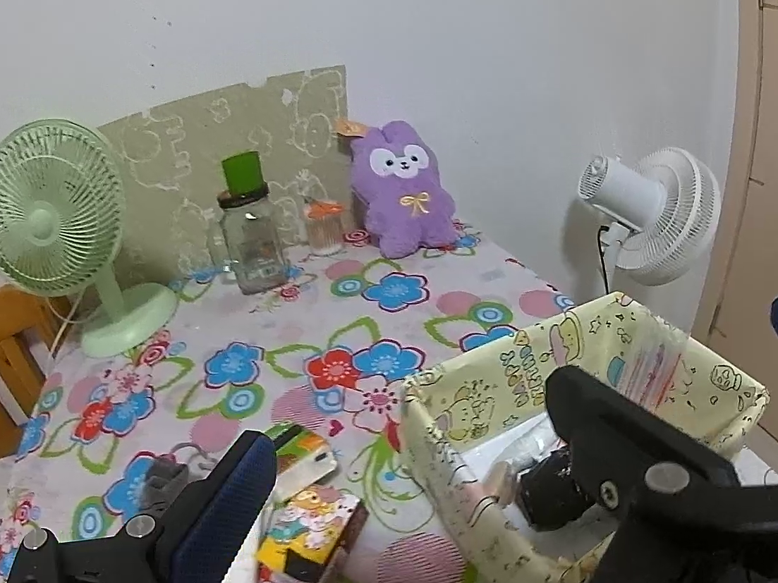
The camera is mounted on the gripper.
Query: At what distance from the camera does the purple plush toy seen at (410,211) appear in centimeters?
Result: 60.3 centimetres
Query: The purple plush toy seen at (410,211): how wide in centimeters?
Result: 11.7 centimetres
